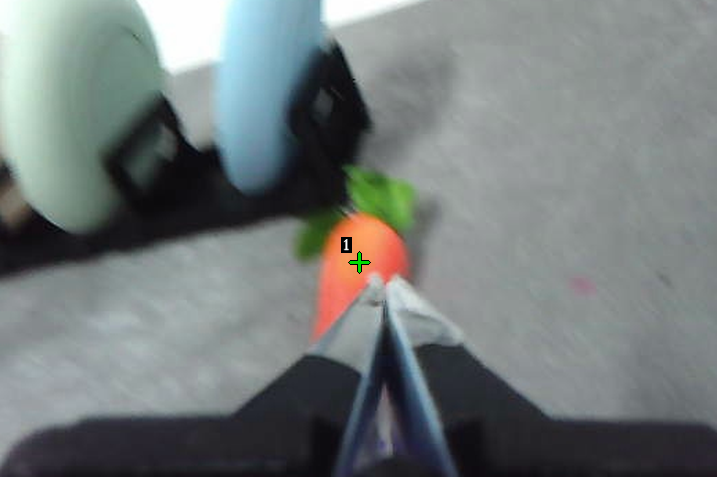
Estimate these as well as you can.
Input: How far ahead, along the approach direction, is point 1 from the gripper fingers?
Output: 16.7 centimetres
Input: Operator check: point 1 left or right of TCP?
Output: left
